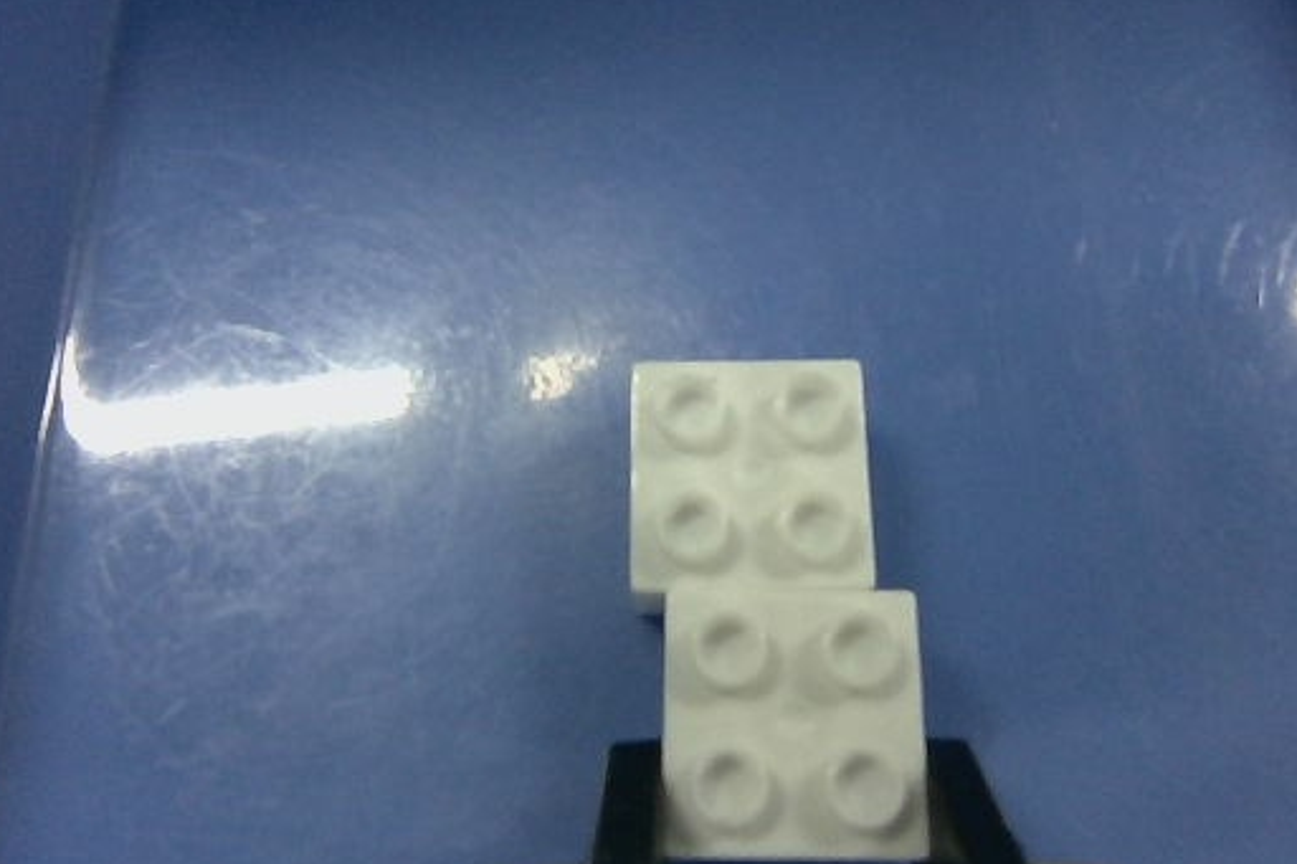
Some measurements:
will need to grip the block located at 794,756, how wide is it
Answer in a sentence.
My estimate is 31mm.

